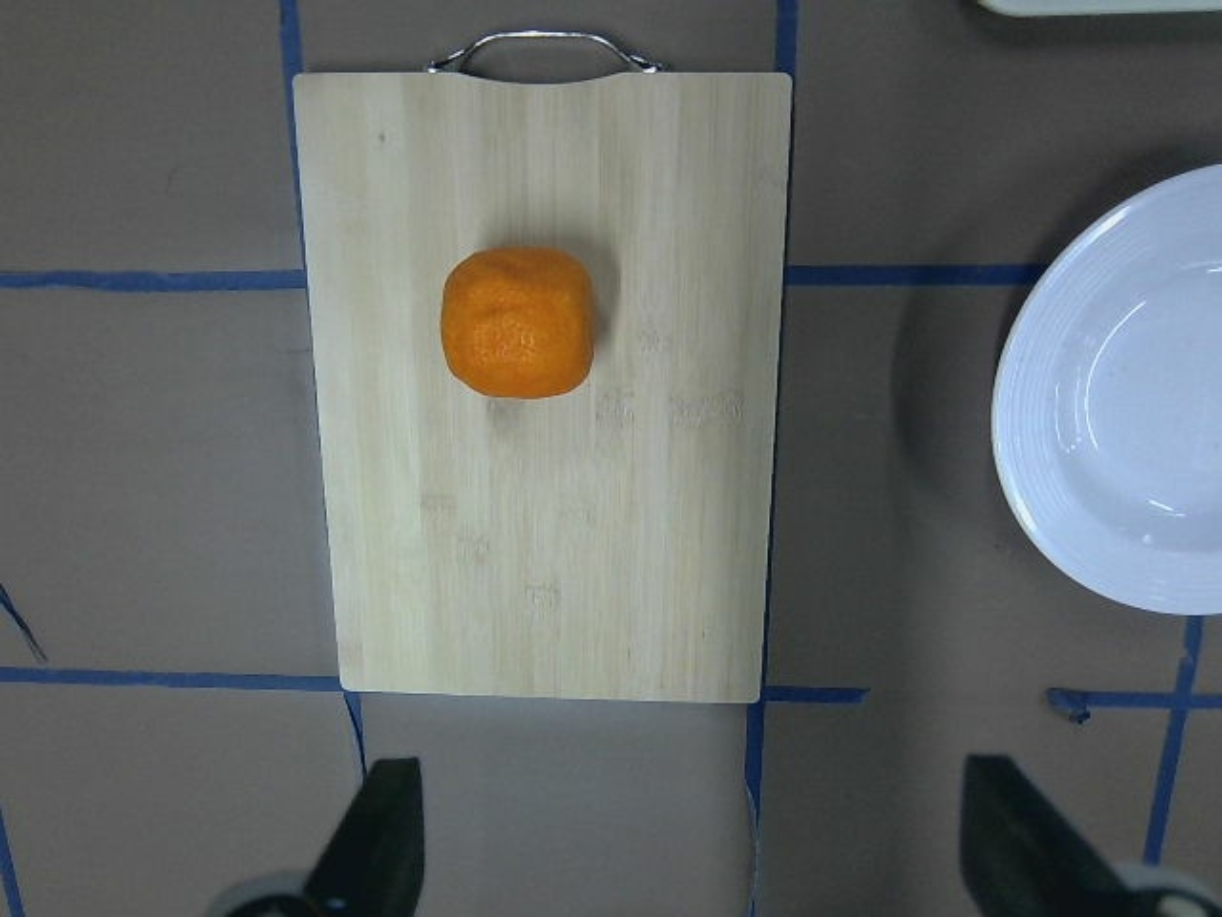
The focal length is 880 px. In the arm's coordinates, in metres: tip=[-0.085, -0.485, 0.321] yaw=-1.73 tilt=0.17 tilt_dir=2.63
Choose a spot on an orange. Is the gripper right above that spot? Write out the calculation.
Orange: at (516, 304)
Going straight down, the gripper lands at: (674, 416)
Offset right in the image ≈ -0.070 m
Offset up in the image ≈ 0.064 m
Image right, in the arm's axes = (cos(yaw), sin(yaw)) = (cos(-1.73), sin(-1.73)) = (-0.159, -0.987)
Image up, in the arm's axes = (-sin(yaw), cos(yaw)) = (0.987, -0.159)
Move = offset right × image right + offset up × image up = -0.070 × (-0.159, -0.987) + 0.064 × (0.987, -0.159) = (0.074, 0.059) m
New position = tip + move = (-0.085, -0.485) + (0.074, 0.059) = (-0.011, -0.426) m
Distance to move = √(0.074² + 0.059²) = 0.095 m
Lined up (within 0.02 m)? 0.095 ≥ 0.02, so no
